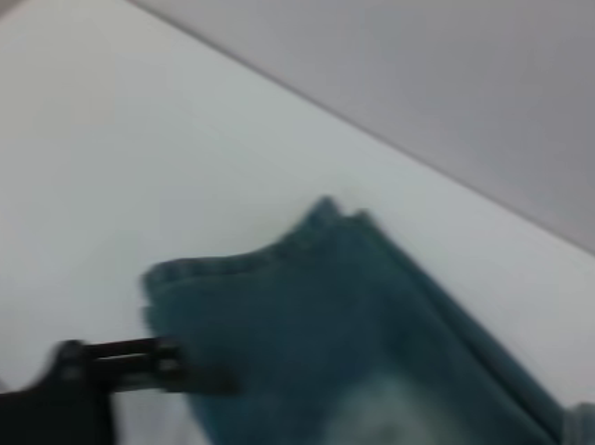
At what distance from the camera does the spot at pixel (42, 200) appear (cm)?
Roughly 63.8 centimetres.
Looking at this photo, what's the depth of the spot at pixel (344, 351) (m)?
Around 0.496 metres.
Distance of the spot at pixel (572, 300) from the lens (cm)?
It's about 48.9 centimetres away.
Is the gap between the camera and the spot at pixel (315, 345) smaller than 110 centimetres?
Yes.
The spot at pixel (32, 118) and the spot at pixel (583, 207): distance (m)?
Approximately 0.449 metres.
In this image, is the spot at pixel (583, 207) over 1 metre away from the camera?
No.
